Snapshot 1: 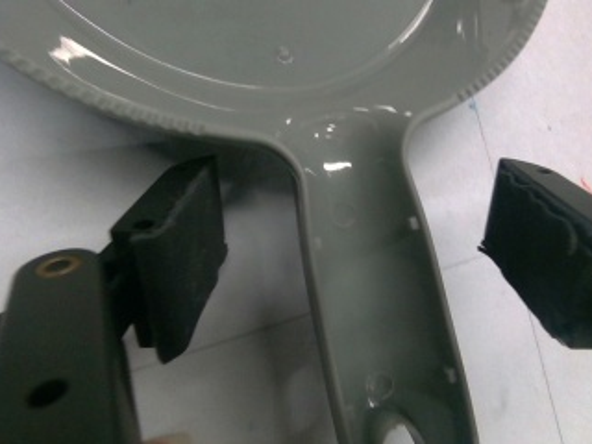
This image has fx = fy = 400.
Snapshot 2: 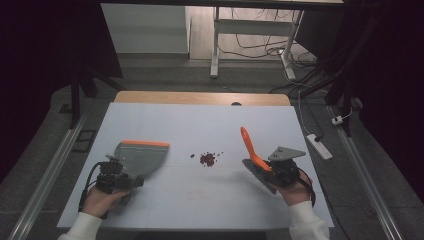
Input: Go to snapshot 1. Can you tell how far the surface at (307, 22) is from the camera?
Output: 5 inches
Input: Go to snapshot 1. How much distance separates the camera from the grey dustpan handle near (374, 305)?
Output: 4 inches
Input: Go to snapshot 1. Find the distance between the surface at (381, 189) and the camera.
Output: 4 inches
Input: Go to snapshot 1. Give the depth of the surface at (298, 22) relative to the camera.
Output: 4 inches
